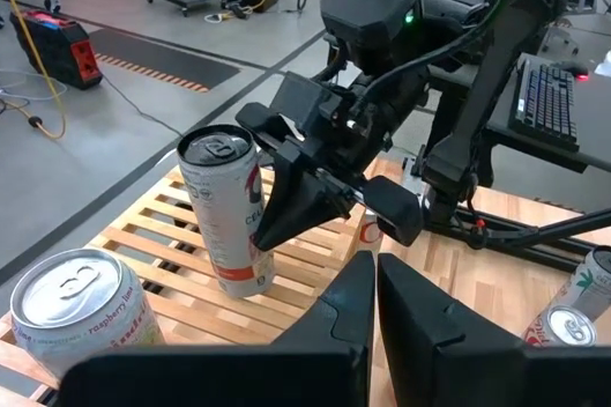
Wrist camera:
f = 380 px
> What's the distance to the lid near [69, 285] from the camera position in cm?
21.2
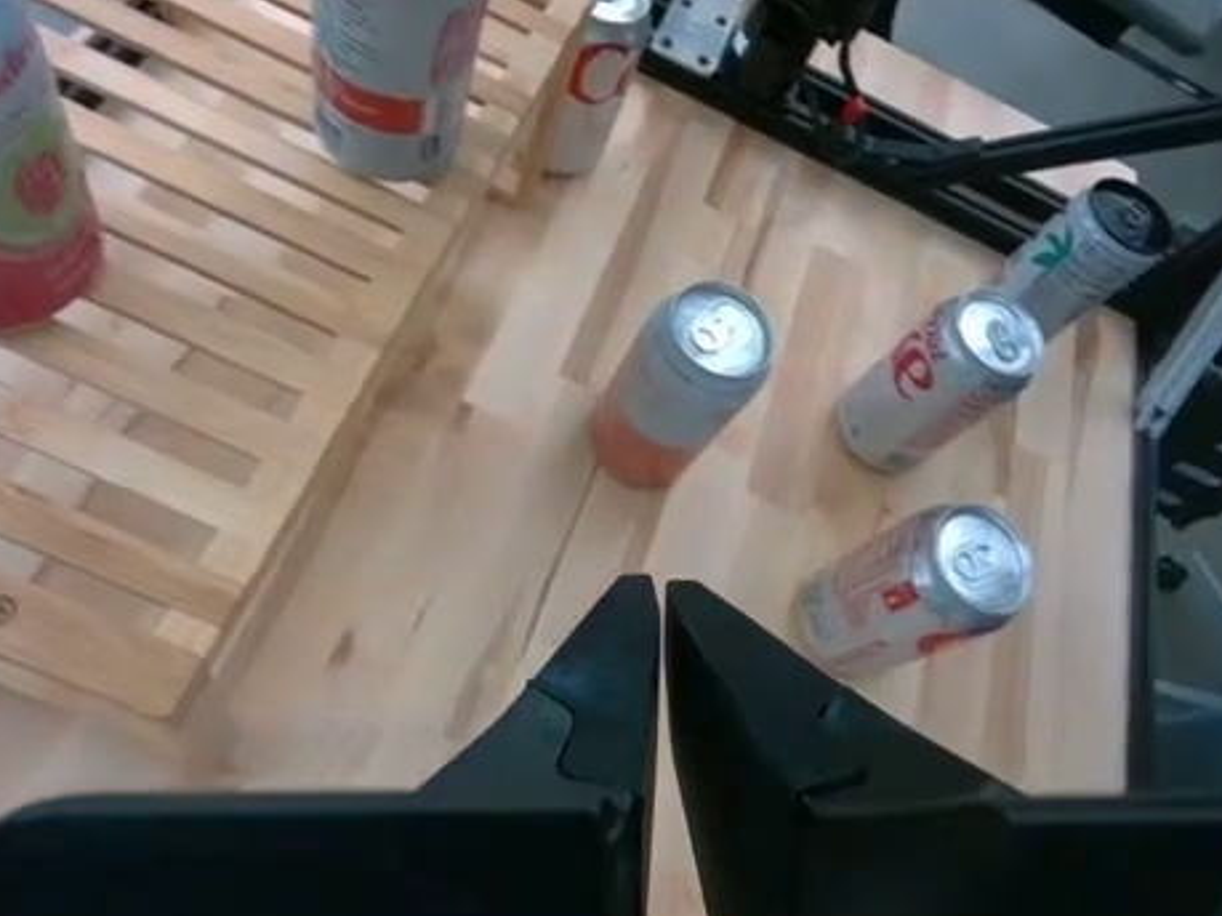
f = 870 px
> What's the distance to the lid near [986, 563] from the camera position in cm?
39.3
